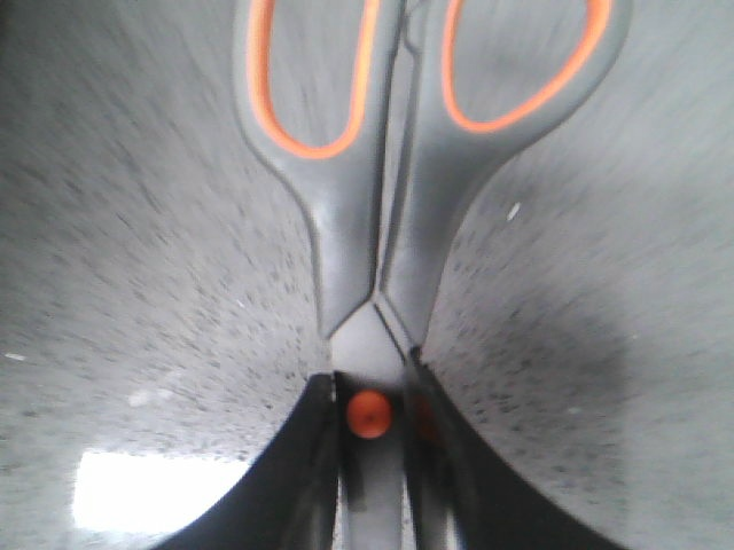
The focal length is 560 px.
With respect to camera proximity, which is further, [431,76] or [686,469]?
[686,469]

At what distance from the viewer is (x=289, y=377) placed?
0.24 meters

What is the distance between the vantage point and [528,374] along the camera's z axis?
0.792 feet

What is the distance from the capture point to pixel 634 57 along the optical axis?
10.50 inches

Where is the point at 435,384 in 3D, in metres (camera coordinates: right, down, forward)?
(0.013, 0.023, 0.106)

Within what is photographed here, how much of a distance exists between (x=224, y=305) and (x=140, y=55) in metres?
0.12

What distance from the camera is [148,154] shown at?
0.835 feet

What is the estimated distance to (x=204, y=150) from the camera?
255 millimetres

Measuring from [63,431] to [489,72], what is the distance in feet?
0.80

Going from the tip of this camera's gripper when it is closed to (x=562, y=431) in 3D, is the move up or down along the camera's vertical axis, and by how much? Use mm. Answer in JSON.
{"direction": "down", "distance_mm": 39}

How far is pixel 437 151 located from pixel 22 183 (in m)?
0.21

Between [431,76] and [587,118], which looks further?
[587,118]

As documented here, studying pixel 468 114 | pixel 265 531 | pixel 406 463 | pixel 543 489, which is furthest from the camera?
pixel 468 114

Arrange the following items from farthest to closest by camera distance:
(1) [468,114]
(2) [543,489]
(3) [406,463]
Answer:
1. (1) [468,114]
2. (2) [543,489]
3. (3) [406,463]

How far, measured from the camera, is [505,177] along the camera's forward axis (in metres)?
0.26

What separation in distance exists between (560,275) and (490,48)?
0.364 feet

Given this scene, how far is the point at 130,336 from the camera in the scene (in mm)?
241

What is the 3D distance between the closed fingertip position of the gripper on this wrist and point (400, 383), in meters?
0.01

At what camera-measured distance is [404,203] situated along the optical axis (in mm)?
116

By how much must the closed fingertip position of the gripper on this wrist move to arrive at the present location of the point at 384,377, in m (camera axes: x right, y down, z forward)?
(0.001, -0.009, -0.006)

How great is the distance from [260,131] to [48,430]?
7.40 inches

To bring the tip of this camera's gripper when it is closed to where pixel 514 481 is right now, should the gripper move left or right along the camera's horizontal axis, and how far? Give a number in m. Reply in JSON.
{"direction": "right", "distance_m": 0.017}

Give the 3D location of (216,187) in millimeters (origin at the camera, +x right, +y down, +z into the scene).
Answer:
(-66, -33, 253)

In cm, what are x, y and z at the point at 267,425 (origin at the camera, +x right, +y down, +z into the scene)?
(-4.0, 6.8, 23.6)

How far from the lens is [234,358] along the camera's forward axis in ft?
0.79

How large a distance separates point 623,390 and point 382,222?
0.17 meters

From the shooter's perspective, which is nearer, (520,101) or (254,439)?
(254,439)
